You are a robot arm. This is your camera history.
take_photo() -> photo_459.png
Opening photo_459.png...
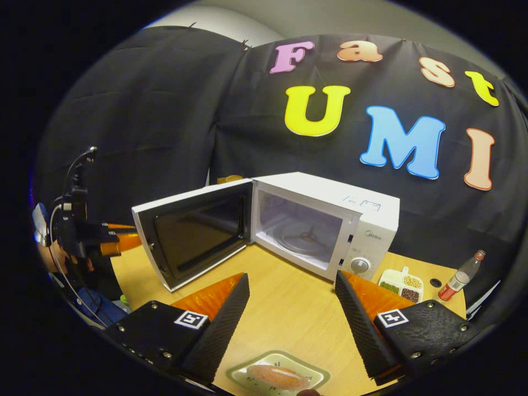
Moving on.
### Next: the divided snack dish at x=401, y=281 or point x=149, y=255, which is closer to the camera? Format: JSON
{"estimate": "point x=149, y=255"}

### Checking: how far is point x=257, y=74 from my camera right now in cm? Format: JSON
{"estimate_cm": 86.3}

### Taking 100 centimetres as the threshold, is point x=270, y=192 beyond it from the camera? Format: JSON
{"estimate": false}

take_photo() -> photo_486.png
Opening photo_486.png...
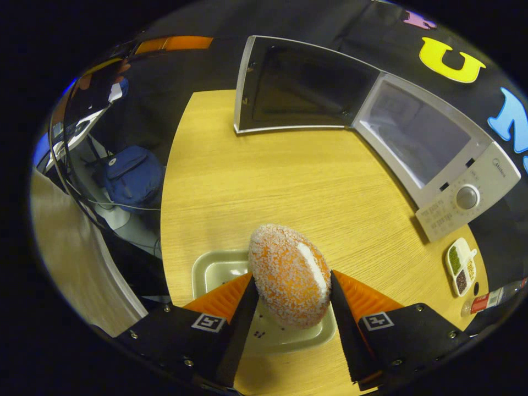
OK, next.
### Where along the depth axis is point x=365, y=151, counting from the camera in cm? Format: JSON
{"estimate_cm": 39.3}

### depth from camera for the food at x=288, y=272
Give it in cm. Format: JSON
{"estimate_cm": 11.2}

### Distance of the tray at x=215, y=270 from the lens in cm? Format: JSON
{"estimate_cm": 19.1}

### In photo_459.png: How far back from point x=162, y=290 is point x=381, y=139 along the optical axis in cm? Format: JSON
{"estimate_cm": 23.2}

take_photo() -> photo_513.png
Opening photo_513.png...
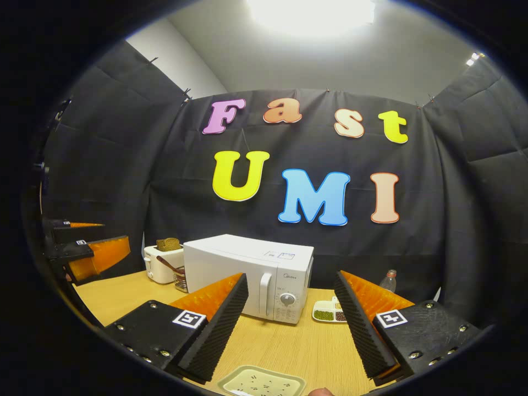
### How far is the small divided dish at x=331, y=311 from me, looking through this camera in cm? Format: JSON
{"estimate_cm": 46.1}

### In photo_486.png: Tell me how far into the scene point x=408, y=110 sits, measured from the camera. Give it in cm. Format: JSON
{"estimate_cm": 34.7}

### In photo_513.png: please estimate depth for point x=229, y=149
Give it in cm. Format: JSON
{"estimate_cm": 103.9}

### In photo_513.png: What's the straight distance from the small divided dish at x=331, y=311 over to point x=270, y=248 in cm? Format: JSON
{"estimate_cm": 35.4}

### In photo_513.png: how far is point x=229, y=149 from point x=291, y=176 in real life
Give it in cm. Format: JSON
{"estimate_cm": 44.2}

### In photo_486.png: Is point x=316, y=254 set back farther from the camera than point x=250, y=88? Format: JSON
{"estimate": false}

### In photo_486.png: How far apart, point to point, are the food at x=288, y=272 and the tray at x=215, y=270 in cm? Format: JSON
{"estimate_cm": 11.8}

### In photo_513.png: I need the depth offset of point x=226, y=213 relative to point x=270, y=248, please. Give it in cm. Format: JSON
{"estimate_cm": 37.1}

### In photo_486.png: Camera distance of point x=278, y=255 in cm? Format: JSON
{"estimate_cm": 12.3}

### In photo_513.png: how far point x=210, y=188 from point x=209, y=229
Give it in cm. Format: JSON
{"estimate_cm": 27.0}

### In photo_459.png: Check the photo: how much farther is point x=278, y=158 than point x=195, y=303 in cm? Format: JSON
{"estimate_cm": 81.4}

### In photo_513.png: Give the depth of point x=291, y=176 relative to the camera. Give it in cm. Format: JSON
{"estimate_cm": 88.7}

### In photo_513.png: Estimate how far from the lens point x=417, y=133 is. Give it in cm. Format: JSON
{"estimate_cm": 71.2}

